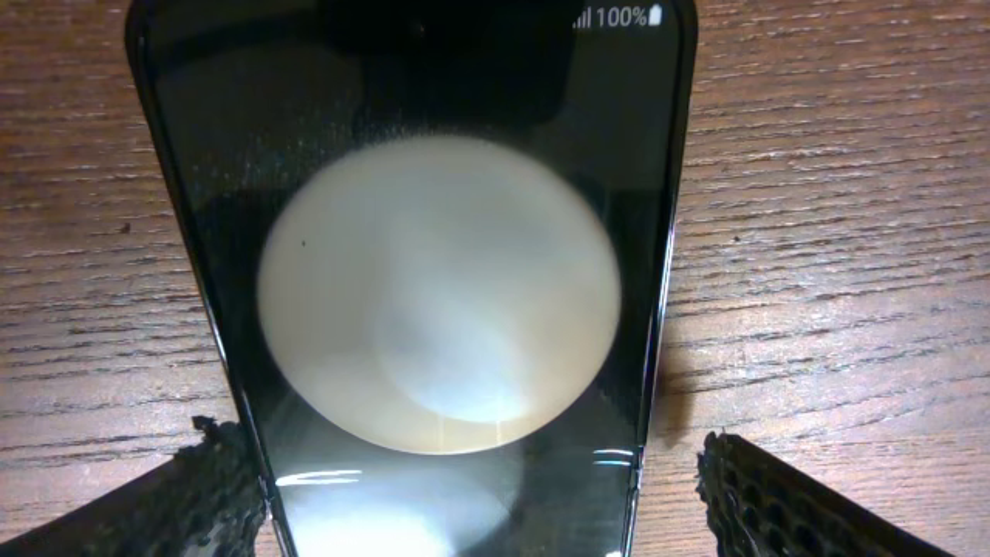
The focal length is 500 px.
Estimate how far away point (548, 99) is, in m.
0.068
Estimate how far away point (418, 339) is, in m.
0.080
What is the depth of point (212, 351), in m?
0.085
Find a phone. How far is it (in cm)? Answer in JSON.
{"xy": [290, 85], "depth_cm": 6.6}
